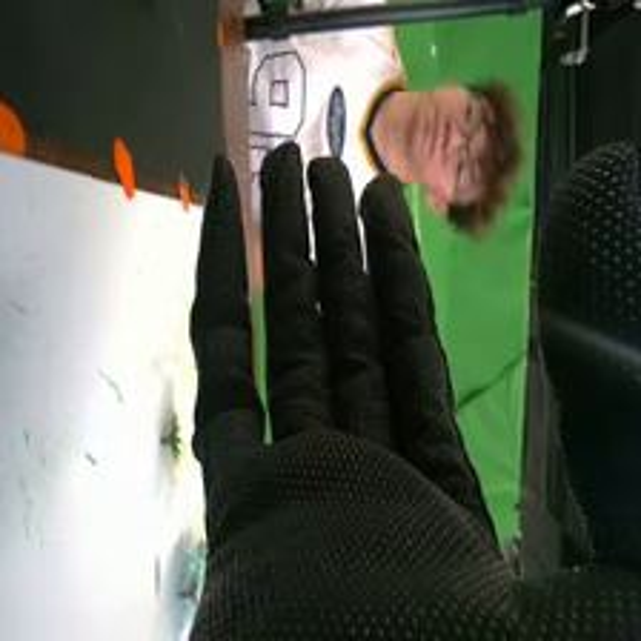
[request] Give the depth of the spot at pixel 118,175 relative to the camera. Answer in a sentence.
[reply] It's 207 mm away.
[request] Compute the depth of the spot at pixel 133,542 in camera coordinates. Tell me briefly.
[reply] 208 mm, roughly.
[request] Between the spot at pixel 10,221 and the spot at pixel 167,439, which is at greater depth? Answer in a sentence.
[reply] The spot at pixel 167,439 is deeper.
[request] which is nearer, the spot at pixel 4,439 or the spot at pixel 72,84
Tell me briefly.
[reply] Going with the spot at pixel 4,439.
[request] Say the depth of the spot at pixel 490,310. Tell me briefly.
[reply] Somewhere near 1370 mm.
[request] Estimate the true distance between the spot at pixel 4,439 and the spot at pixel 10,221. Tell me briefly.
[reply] Straight line: 52 mm.
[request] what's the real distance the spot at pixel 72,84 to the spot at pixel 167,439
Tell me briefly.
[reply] About 149 mm, straight-line.
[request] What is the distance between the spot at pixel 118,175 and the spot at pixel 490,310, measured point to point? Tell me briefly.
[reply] About 1437 mm, straight-line.
